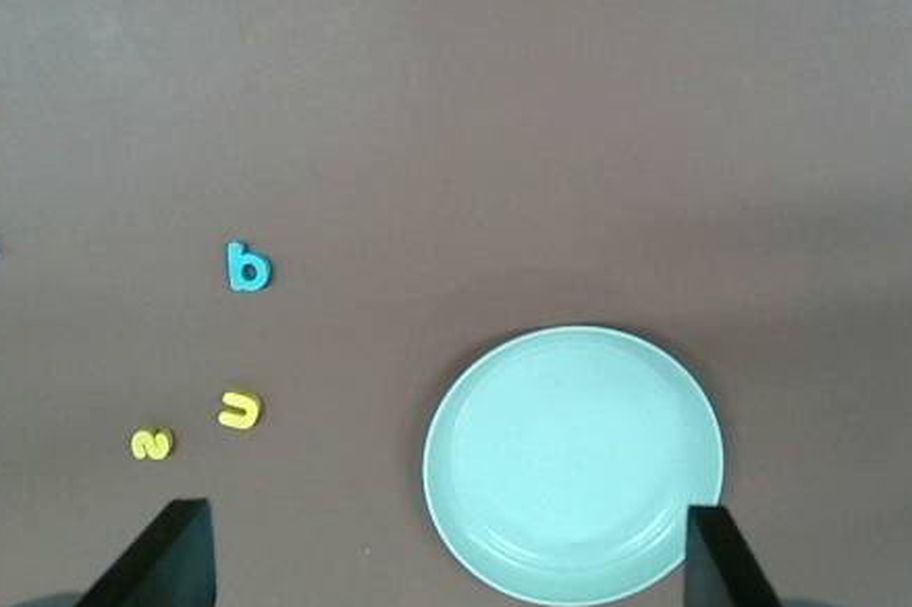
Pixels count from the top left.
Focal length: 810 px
I need to move sideways to line up with the blue plate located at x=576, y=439, and the move is six centimetres right.
For the fingertips to be even with the blue plate, the arm must advance thirty-seven centimetres.
